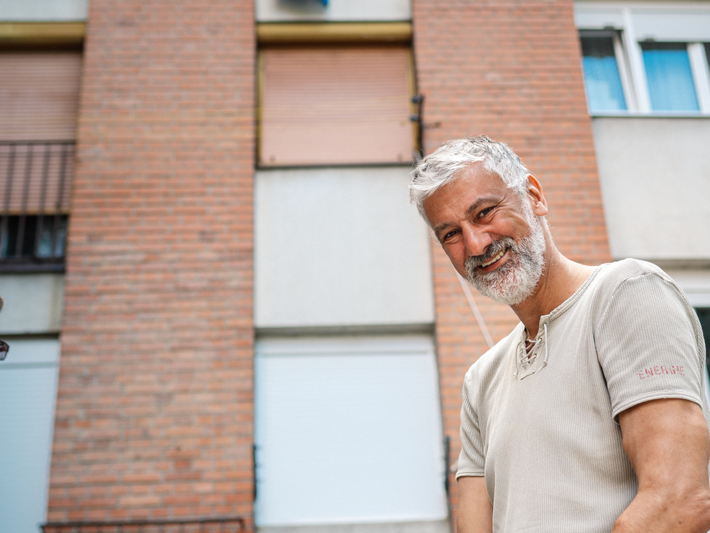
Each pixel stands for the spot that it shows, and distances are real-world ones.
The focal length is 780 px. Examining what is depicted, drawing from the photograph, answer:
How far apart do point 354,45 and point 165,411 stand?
408 cm

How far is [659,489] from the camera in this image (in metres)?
1.29

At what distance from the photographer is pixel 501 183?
72.2 inches

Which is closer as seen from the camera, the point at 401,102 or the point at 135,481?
the point at 135,481

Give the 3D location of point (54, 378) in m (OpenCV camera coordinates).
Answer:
(-2.49, 0.93, 6.62)

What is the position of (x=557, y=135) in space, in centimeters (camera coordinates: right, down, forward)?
(192, -124, 729)

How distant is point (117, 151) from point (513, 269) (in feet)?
20.0

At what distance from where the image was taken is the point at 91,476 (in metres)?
6.16

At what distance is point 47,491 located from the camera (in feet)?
20.4

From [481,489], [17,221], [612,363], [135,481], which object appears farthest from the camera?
[17,221]

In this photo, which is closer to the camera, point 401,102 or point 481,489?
point 481,489

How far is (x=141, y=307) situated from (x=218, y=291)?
2.14 ft

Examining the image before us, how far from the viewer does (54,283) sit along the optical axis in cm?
689

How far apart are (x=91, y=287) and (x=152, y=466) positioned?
1.64 meters

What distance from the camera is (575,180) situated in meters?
7.09

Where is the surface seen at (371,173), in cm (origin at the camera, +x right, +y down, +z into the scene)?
(16, -86, 730)

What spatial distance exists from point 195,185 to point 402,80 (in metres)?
2.33

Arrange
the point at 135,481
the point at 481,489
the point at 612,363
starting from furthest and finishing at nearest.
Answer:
the point at 135,481, the point at 481,489, the point at 612,363

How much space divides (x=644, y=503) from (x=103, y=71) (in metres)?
7.20

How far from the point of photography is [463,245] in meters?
1.82

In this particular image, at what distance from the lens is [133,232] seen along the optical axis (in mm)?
6958

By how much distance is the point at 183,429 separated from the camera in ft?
20.7

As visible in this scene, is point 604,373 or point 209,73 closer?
point 604,373
